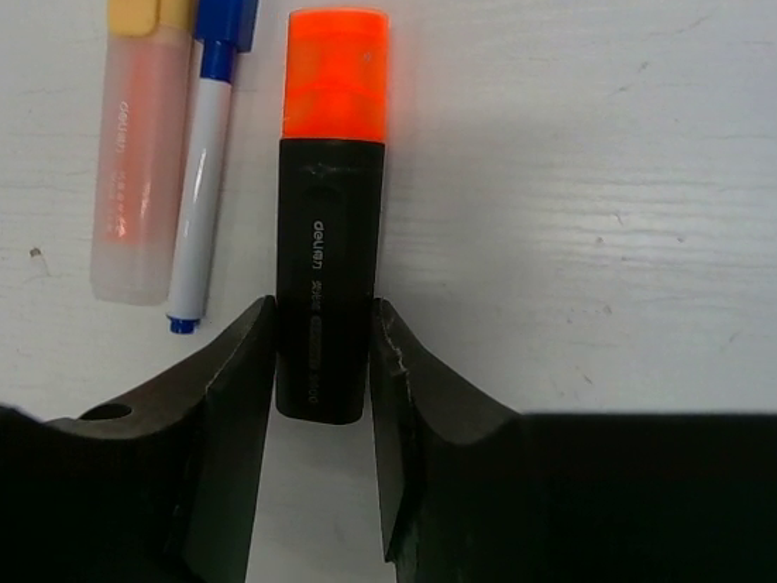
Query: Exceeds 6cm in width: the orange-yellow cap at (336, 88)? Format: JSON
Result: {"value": false}
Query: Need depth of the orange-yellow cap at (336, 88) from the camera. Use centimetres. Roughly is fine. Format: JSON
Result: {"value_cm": 13}
